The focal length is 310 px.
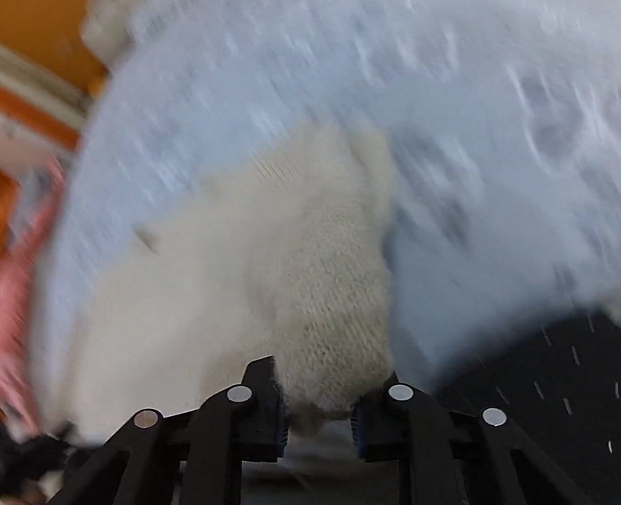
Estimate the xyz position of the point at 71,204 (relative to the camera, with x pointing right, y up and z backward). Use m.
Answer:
(-0.755, 0.154, -0.751)

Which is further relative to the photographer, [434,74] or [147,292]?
[147,292]

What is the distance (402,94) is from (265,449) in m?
0.29

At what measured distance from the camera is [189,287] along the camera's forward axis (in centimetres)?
28.6

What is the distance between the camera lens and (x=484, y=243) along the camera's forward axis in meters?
0.18

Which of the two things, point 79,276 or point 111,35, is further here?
point 111,35

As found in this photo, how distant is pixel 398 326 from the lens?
0.648 ft

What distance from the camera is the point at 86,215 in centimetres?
60.5

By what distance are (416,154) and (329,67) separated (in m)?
0.17

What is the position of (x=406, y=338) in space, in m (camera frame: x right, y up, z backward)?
(0.063, -0.057, -0.192)

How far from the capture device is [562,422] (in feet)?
0.39

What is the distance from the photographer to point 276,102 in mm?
336

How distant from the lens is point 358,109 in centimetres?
27.0

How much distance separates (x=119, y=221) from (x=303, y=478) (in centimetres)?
49.6

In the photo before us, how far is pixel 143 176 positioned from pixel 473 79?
501mm

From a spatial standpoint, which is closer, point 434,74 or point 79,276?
point 434,74

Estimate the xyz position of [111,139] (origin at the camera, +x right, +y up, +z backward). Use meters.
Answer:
(-0.568, 0.323, -0.700)

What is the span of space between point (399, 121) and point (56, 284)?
0.89m

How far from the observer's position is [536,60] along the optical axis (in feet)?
0.62

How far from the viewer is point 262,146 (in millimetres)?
320

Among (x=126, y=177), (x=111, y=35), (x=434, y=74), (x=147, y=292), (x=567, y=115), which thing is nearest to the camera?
(x=567, y=115)

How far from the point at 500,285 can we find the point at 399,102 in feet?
0.60

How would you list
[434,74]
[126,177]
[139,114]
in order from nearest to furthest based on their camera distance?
1. [434,74]
2. [126,177]
3. [139,114]
